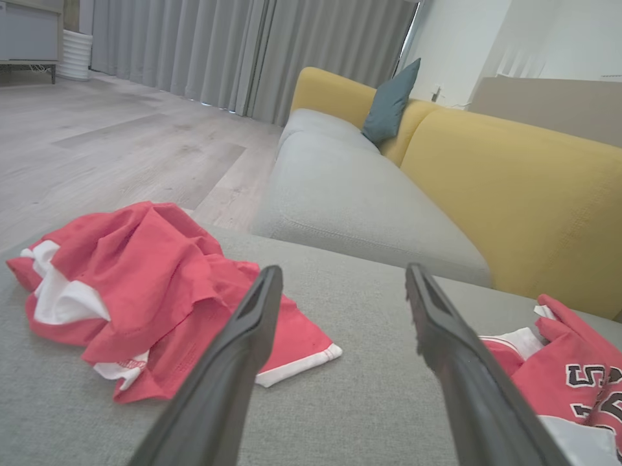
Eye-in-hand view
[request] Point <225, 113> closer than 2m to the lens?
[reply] No.
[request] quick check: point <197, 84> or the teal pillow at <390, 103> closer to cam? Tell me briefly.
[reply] Pretty sure it's the teal pillow at <390, 103>.
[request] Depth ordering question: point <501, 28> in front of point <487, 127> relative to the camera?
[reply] No.
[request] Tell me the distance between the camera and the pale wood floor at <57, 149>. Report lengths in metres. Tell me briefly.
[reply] Somewhere near 1.45m.
